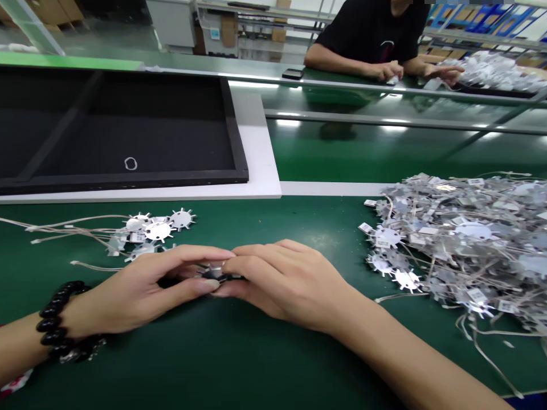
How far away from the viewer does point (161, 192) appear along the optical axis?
9.76 inches

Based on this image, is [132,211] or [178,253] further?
[132,211]

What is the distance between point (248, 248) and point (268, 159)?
0.22 meters

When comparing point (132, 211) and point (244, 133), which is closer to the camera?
point (132, 211)

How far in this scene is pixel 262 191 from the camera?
27.6 cm

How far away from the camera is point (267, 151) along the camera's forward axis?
32.4 centimetres

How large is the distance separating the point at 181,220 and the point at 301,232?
0.554ft

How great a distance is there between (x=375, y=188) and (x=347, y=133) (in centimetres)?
106.8

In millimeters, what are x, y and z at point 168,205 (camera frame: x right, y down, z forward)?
(-154, 1, 248)

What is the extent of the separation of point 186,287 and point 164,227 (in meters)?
0.13

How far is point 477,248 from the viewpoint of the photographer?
225 millimetres

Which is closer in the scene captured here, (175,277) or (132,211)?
(175,277)

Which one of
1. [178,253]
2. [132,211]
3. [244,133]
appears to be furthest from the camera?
[244,133]

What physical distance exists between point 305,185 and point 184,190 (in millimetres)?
198

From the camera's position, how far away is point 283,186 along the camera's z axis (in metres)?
0.31

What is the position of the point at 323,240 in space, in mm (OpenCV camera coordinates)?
(70, 67, 256)

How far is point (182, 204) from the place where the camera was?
0.827ft

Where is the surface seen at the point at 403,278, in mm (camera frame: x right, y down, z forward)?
(163, 123, 235)

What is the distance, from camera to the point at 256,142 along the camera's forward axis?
0.33m

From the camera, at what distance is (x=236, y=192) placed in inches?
10.50

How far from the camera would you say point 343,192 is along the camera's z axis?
319 millimetres

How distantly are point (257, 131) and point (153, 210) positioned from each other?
268mm

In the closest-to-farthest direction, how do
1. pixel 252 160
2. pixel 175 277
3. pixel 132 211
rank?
pixel 175 277 → pixel 132 211 → pixel 252 160
